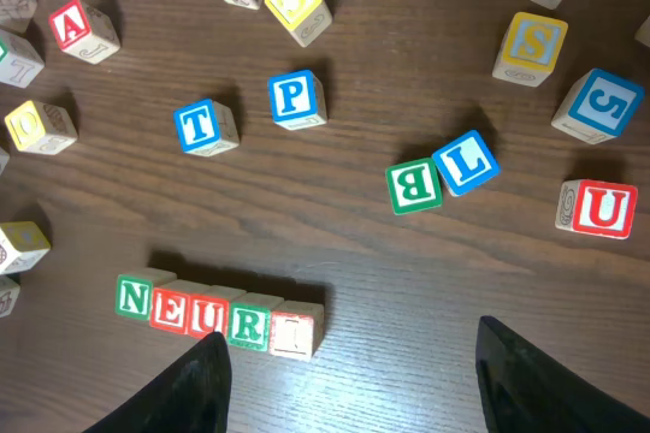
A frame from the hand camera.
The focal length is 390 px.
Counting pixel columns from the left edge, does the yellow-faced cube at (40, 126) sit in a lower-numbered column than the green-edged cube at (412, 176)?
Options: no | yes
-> yes
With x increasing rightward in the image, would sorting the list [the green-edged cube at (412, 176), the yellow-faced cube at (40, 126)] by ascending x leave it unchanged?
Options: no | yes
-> no
